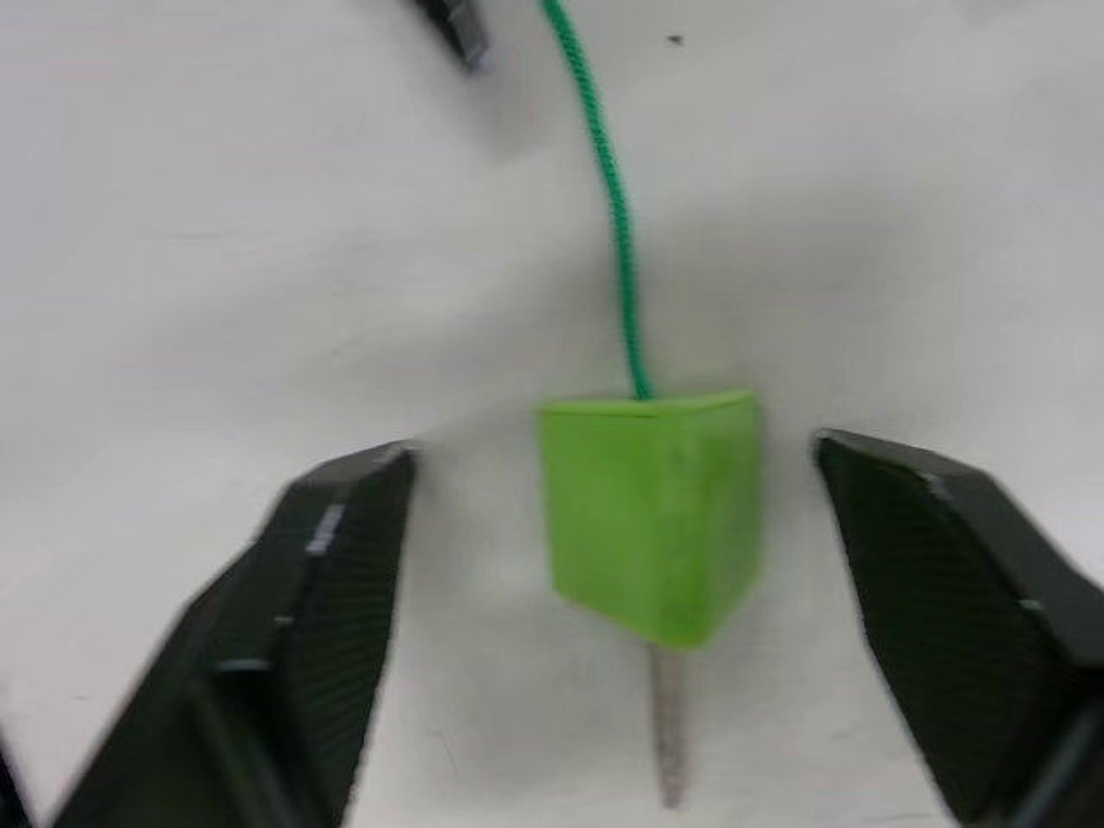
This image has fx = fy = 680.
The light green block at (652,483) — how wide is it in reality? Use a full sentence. The light green block at (652,483) is approximately 30 millimeters in width.
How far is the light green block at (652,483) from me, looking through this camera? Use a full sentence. In camera coordinates, the light green block at (652,483) has a depth of 84 millimeters.
